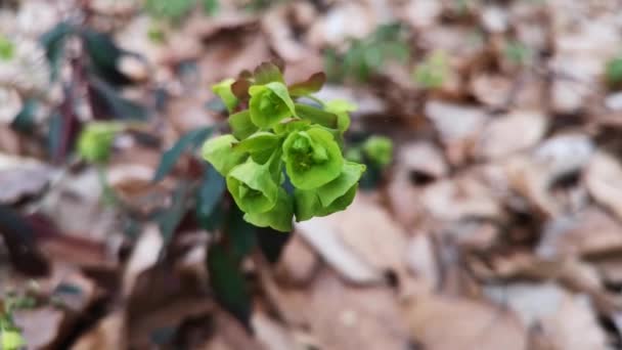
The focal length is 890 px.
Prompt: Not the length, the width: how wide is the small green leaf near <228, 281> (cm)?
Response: 1.5

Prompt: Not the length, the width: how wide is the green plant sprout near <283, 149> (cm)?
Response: 5.0

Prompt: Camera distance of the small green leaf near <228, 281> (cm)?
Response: 40.1

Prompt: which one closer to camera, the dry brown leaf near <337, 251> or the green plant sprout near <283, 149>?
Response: green plant sprout

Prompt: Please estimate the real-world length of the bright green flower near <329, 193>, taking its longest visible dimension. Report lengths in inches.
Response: 1.0

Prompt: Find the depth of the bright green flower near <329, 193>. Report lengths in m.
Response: 0.272

